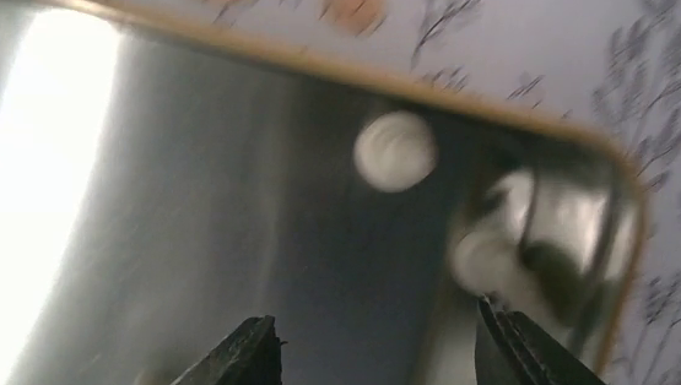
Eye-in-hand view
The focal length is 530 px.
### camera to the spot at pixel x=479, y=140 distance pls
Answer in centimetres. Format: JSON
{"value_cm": 14.6}

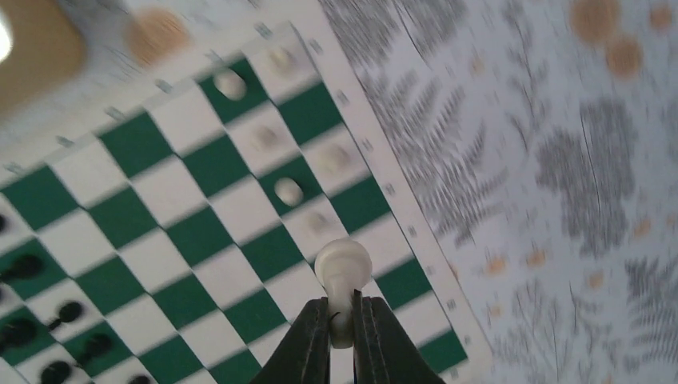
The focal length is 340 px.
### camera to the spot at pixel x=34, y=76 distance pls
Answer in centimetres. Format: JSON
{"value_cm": 20.9}

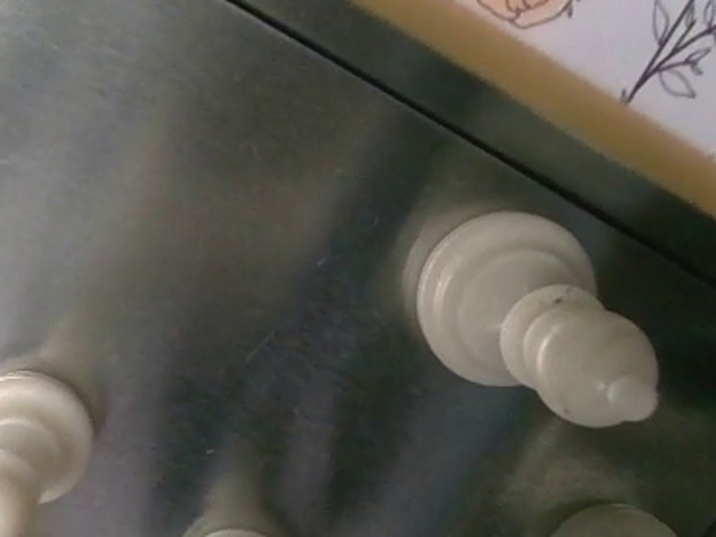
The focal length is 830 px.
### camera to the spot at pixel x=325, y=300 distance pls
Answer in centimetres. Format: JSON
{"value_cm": 9.7}

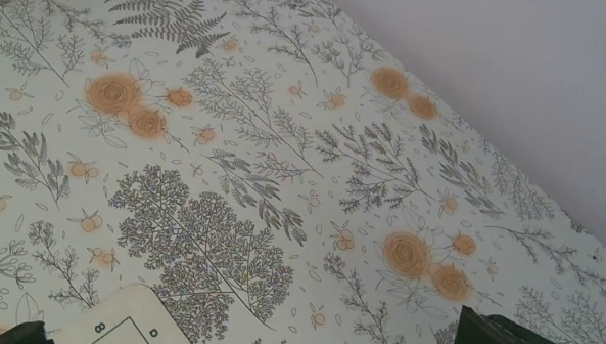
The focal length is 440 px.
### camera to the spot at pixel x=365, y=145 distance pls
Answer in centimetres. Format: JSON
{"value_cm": 40.5}

